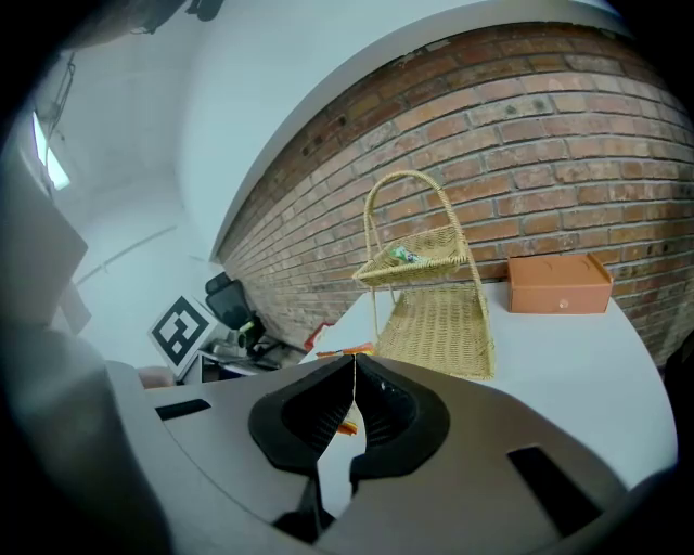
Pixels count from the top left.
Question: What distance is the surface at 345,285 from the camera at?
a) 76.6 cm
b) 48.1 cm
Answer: a

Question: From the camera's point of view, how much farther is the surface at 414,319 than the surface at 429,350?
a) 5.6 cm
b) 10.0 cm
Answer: b

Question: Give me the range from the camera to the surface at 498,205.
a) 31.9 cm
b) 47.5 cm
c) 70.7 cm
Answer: a

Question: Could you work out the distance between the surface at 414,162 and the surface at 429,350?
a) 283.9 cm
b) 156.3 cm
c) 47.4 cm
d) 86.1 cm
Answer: c

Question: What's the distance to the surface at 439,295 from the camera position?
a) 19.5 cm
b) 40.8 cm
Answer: b

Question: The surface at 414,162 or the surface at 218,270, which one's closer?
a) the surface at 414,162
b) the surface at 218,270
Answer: a

